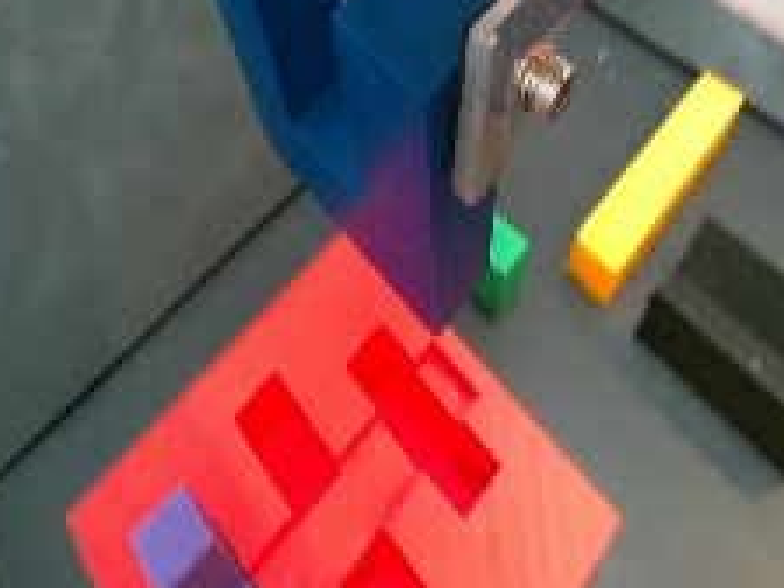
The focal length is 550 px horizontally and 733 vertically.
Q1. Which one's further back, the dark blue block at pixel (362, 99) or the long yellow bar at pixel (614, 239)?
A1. The long yellow bar.

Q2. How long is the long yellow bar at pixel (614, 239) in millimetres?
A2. ~198 millimeters.

